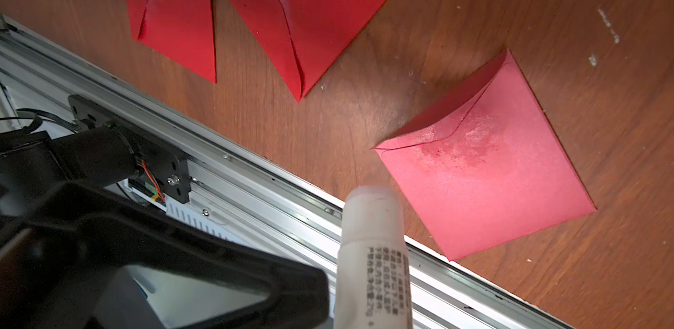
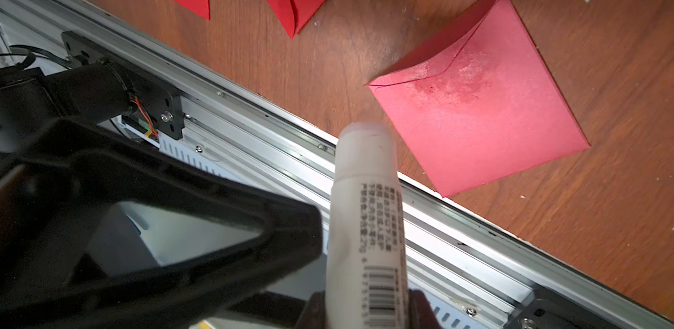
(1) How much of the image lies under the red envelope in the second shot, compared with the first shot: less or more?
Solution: more
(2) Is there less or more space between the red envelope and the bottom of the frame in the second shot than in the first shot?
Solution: more
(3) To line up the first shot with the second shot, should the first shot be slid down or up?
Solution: up
